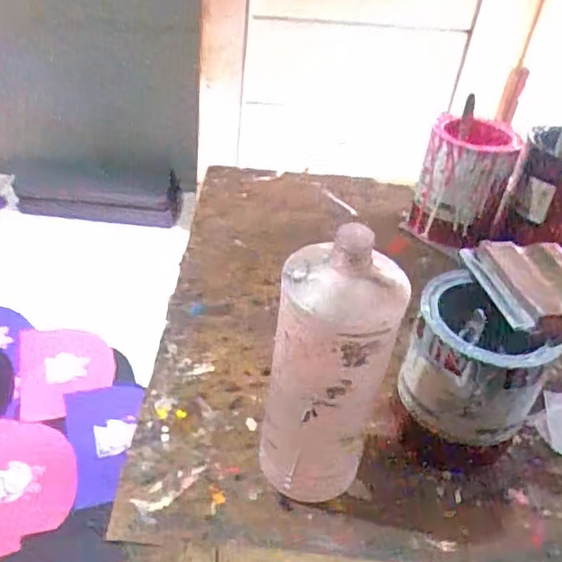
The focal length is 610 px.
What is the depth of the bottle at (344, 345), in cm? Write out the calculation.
Edges: (363, 224), (279, 493)
Physical span ~ 20.2 cm
Apparent span = sqrt((363 - 279)**2 + (493 - 224)**2) = 282 px
Distance from the camera = focal length * physical span / apparent span = 610 * 20.2 / 282 = 43.7 cm
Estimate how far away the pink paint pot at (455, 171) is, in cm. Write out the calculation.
Edges: (474, 96), (418, 237)
Physical span ~ 19.9 cm
Apparent span = sqrt((474 - 418)**2 + (237 - 96)**2) = 152 px
Distance from the camera = focal length * physical span / apparent span = 610 * 19.9 / 152 = 79.9 cm
